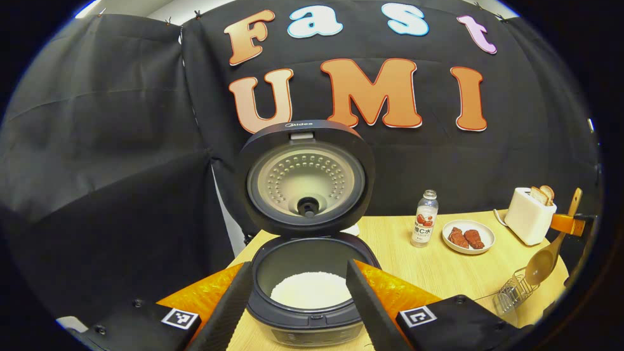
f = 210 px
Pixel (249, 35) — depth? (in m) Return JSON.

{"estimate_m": 0.706}

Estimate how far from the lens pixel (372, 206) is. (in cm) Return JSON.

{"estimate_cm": 79.6}

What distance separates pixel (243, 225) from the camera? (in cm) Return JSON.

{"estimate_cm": 116.7}

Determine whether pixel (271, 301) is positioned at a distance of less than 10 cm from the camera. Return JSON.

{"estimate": false}

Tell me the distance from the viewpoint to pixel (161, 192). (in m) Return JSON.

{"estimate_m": 0.663}

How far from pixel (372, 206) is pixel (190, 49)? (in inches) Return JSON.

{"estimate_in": 51.9}

